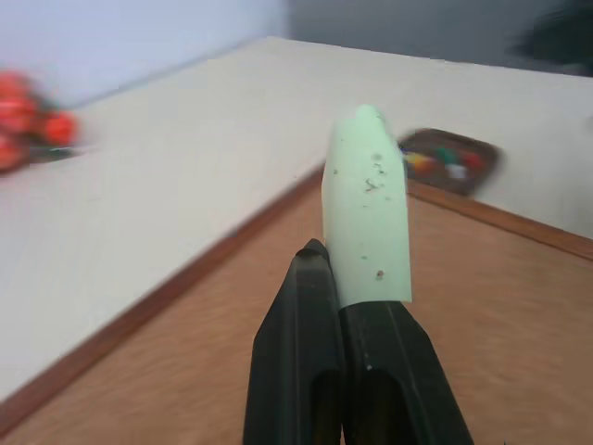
Measured from the camera, the closer of the spot at (x=53, y=147) and the spot at (x=485, y=425) is the spot at (x=485, y=425).
The spot at (x=53, y=147) and the spot at (x=485, y=425) are 48 cm apart.
From the look of it, the spot at (x=132, y=298) is 24 cm from the camera.
The distance from the spot at (x=440, y=293) to the spot at (x=383, y=347) is 17 cm.
When the spot at (x=139, y=419) and the spot at (x=383, y=347) are compared by distance to the camera, the closer is the spot at (x=383, y=347).
The vector from the spot at (x=132, y=298) to the spot at (x=139, y=419) has a length of 9 cm.
Measured from the camera, the spot at (x=350, y=317) is 7 cm away.
The spot at (x=440, y=293) lies at roughly 21 cm from the camera.
